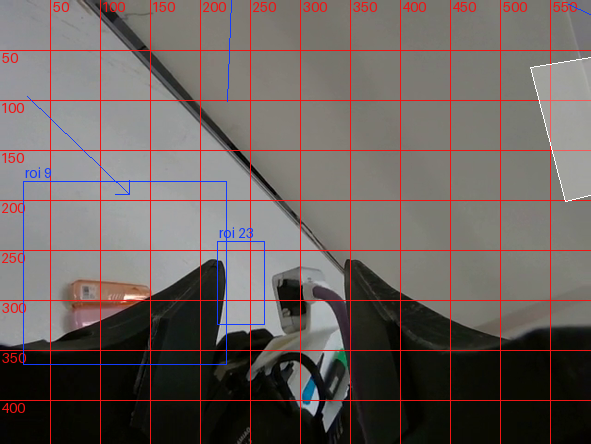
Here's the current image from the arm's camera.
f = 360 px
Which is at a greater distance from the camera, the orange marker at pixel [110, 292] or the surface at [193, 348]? Farther: the orange marker at pixel [110, 292]
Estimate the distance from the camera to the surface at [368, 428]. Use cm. 10.0 cm.
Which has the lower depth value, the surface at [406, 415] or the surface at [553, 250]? The surface at [406, 415] sits closer.
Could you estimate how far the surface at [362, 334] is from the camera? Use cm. About 10.6 cm.
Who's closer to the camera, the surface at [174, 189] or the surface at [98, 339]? The surface at [98, 339] is closest.
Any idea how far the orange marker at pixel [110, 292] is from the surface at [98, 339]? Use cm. They're about 33.8 cm apart.
